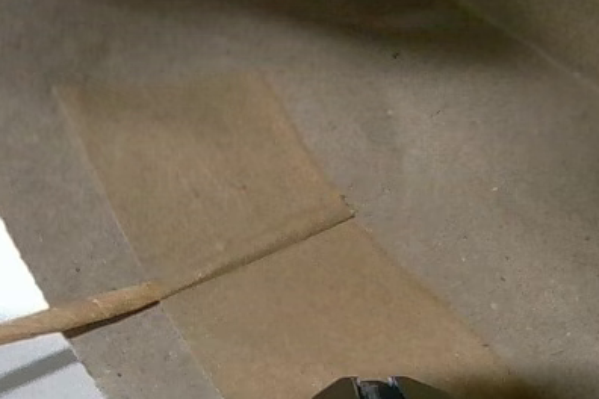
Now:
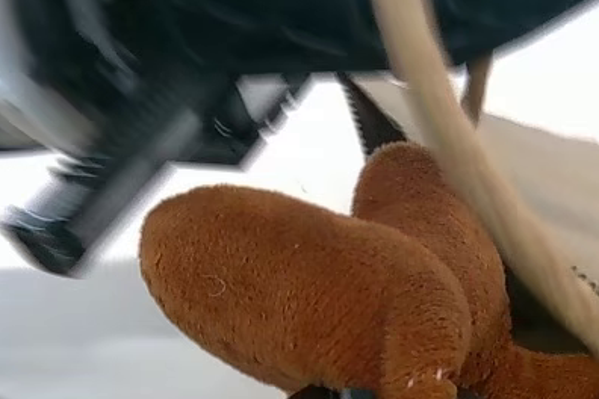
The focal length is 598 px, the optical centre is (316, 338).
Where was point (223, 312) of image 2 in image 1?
moved
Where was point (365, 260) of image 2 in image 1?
moved
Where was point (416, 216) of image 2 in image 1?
out of view
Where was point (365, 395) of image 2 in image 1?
on the gripper
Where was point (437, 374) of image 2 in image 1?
moved
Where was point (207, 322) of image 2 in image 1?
moved
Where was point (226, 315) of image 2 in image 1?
moved
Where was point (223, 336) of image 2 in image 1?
moved
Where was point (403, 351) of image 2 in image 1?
moved
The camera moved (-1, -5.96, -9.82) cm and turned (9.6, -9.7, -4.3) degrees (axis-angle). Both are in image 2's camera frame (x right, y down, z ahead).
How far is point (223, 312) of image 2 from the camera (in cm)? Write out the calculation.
Same point in image 1: it moved, so can't triangulate
Depth by eye: about 9.1 cm
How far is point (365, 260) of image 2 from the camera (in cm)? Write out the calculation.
Same point in image 1: it moved, so can't triangulate
Depth by eye: about 8.6 cm
